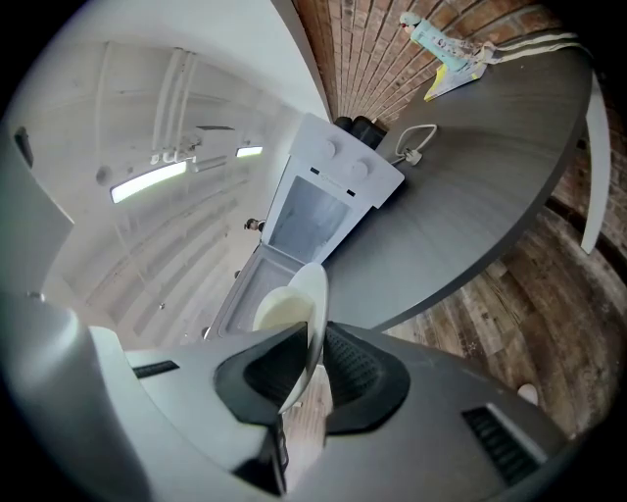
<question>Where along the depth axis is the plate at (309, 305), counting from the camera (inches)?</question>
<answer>4.8 inches or so.</answer>
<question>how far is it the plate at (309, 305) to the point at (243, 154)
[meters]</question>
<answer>Best guess: 4.061 meters.</answer>
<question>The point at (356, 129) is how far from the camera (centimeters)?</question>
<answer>The point at (356, 129) sits about 113.5 centimeters away.</answer>
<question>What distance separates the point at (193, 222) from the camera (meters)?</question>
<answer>It's about 3.268 meters away.</answer>
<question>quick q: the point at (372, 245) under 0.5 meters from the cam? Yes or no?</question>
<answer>Yes.</answer>
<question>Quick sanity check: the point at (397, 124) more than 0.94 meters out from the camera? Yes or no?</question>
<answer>No.</answer>
